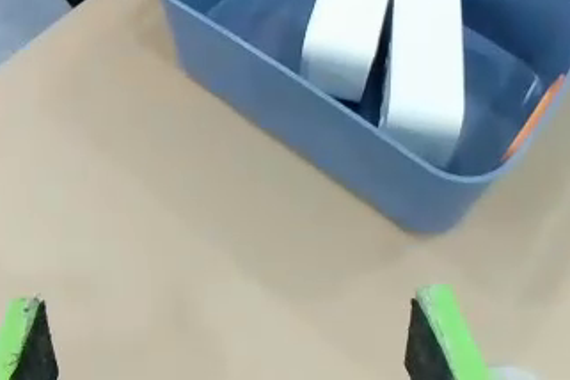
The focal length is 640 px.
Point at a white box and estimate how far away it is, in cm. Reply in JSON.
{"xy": [348, 13], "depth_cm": 42.4}
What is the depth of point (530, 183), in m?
0.442
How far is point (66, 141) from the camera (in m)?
0.476
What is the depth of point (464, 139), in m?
0.458
